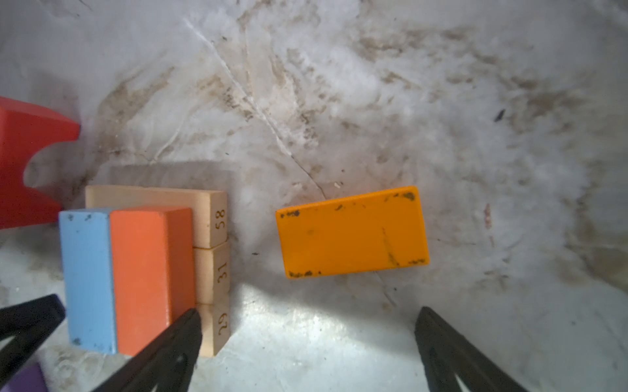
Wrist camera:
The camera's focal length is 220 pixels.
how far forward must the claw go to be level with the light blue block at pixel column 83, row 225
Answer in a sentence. In the gripper's forward direction, the gap from the tips to the light blue block at pixel column 83, row 225 measures 2.1 cm.
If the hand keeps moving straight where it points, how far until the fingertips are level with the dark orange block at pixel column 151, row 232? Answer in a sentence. Along the tool axis, the dark orange block at pixel column 151, row 232 sits beyond the tool tip by 1.3 cm.
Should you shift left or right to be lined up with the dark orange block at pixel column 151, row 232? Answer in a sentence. Horizontally, the dark orange block at pixel column 151, row 232 is offset from the gripper to the left.
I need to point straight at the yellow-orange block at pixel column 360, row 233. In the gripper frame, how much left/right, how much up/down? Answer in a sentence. To center the yellow-orange block at pixel column 360, row 233 on the tool axis, the gripper moves 2.1 cm right and 3.6 cm up.
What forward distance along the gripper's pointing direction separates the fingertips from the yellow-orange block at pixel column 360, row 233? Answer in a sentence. Ignoring sideways offset, the yellow-orange block at pixel column 360, row 233 is ahead of the fingertips along the tool axis by 0.9 cm.
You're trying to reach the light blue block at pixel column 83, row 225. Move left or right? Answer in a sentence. The lateral correction needed for the light blue block at pixel column 83, row 225 is to the left.
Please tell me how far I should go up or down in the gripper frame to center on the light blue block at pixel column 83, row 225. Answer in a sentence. The up/down offset of the light blue block at pixel column 83, row 225 from the tool axis, in the end effector's frame, is 3.2 cm up.
